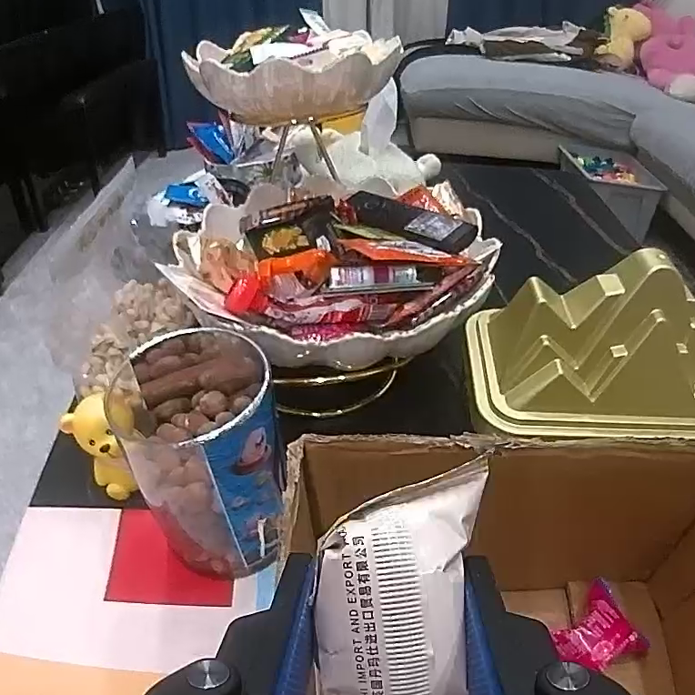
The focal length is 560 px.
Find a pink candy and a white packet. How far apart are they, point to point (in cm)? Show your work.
Pink candy: at (599, 620), depth ≈ 29.7 cm
White packet: at (394, 610), depth ≈ 9.8 cm
Difference in the image plane ≈ 14.6 cm
Depth difference = 29.7 − 9.8 = 19.9 cm
Total distance = √(difference in the image plane² + depth difference²) = √(14.6² + 19.9²) = 24.7 cm
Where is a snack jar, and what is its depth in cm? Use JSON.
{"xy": [207, 448], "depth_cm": 27.4}
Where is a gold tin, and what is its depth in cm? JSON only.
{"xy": [612, 357], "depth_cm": 31.8}
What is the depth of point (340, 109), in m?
0.412
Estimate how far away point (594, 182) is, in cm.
143.5
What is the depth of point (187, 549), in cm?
34.6
